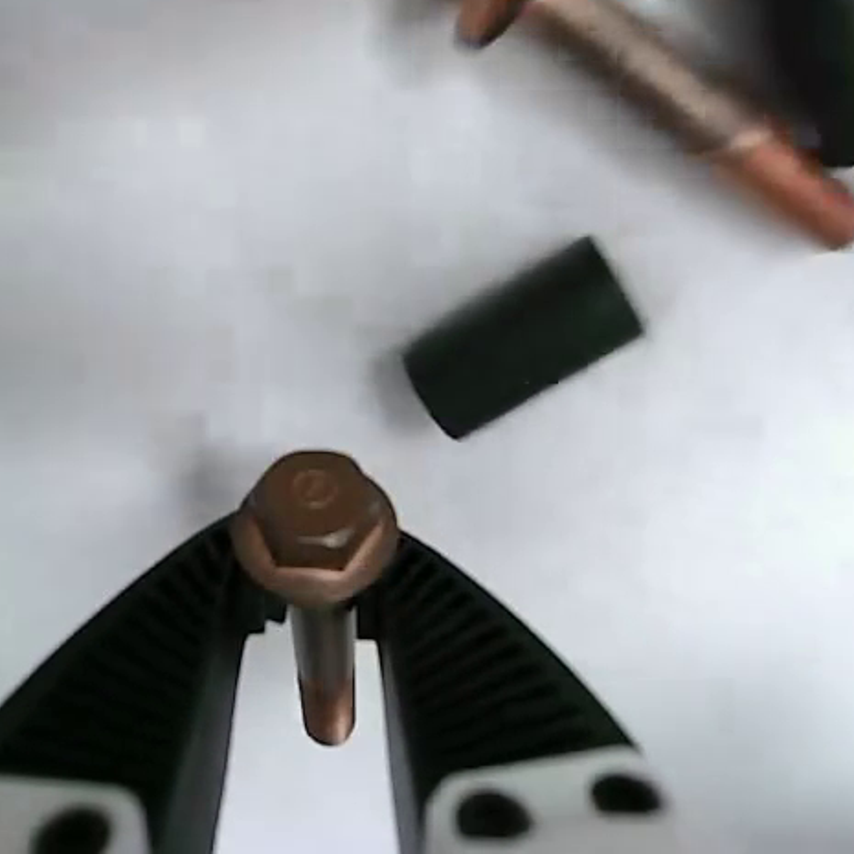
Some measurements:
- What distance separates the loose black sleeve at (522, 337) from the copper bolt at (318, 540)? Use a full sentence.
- The straight-line distance between the loose black sleeve and the copper bolt is 4.8 centimetres.
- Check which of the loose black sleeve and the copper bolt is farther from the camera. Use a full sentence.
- Checking the loose black sleeve against the copper bolt, the farther from the camera turns out to be the loose black sleeve.
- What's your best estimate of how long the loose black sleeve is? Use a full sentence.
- End to end, the loose black sleeve spans about 3.5 centimetres.
